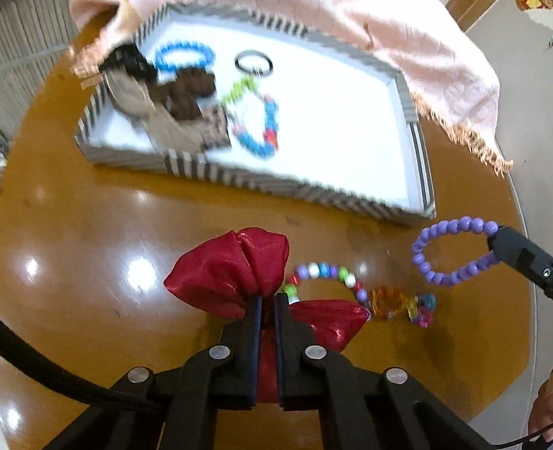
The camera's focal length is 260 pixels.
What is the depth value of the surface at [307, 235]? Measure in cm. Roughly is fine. 22 cm
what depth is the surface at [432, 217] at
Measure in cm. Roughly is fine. 23 cm
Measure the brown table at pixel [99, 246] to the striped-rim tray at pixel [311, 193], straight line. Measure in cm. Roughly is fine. 17 cm
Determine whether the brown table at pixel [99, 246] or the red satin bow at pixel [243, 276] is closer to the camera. The red satin bow
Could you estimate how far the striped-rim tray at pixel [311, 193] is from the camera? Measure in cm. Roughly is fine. 21 cm
